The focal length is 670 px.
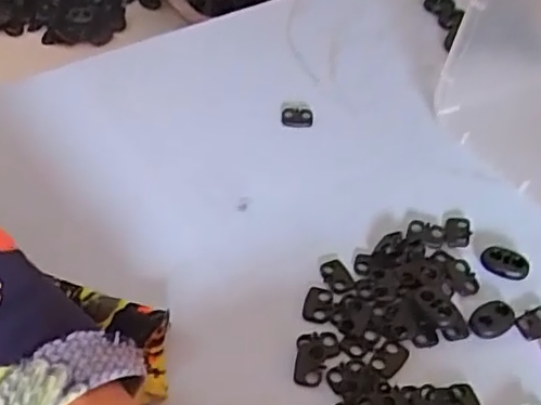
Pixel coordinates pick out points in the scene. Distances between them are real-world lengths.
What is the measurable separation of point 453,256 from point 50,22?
424 millimetres

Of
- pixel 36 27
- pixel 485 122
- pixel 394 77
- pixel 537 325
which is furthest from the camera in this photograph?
pixel 36 27

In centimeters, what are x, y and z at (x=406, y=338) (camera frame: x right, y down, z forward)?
(5.9, 5.9, 29.2)

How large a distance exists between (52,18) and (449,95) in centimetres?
36.8

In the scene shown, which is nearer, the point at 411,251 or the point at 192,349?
the point at 192,349

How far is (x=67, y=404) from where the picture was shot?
21.9cm

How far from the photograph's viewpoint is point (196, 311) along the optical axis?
12.05 inches

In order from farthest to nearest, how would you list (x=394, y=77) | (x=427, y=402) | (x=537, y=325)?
1. (x=394, y=77)
2. (x=537, y=325)
3. (x=427, y=402)

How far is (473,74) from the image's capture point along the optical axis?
0.383 metres

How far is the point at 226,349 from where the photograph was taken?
0.953ft

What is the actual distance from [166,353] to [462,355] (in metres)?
0.128

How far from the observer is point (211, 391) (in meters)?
0.275

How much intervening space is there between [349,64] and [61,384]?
0.970ft

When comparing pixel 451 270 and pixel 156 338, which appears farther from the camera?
pixel 451 270

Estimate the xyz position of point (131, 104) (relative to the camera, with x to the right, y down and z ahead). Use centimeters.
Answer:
(-8.0, -5.7, 38.5)

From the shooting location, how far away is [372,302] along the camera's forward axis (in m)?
0.304

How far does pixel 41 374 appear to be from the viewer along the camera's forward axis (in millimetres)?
224

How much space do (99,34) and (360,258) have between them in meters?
0.366

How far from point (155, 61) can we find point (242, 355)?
0.207 m

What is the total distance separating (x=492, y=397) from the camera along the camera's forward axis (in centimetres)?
27.6

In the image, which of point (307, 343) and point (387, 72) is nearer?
point (307, 343)

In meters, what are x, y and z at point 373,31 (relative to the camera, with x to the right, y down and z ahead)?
(0.070, -0.116, 0.456)

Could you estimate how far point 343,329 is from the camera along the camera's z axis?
0.295m
